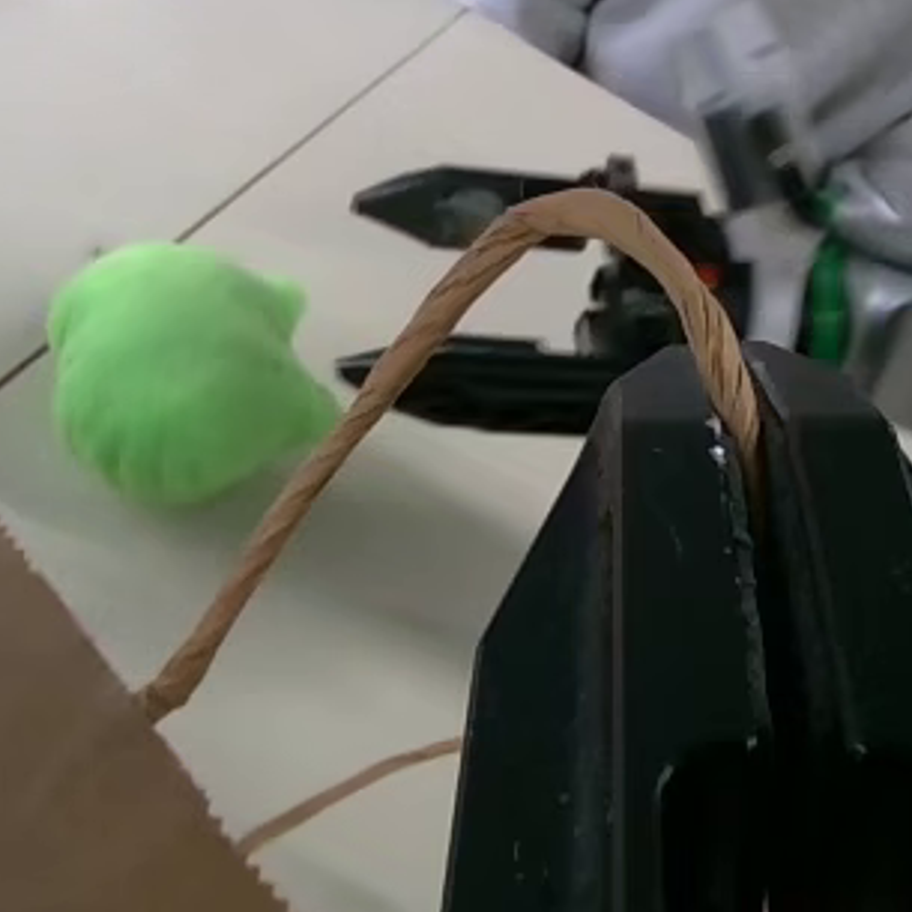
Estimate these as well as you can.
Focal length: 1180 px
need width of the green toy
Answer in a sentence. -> A gripper closing on the green toy needs an opening of about 7.2 cm.
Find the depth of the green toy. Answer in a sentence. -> The distance between the lens and the green toy is 33.4 cm.
